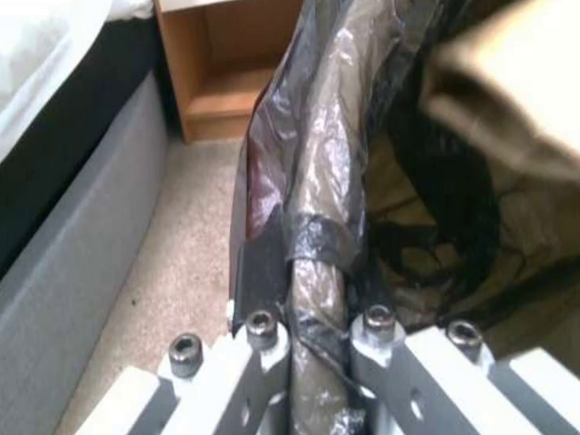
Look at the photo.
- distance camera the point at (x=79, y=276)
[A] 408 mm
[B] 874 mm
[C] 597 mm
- C
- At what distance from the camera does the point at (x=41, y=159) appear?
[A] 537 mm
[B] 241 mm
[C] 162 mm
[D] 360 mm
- A
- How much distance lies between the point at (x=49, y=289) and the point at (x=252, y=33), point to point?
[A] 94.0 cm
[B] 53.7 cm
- A
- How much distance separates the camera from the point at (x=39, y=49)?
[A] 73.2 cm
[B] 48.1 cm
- B
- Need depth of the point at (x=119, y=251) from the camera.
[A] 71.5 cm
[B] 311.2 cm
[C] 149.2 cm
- A
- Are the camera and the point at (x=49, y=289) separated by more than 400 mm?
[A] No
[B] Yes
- B
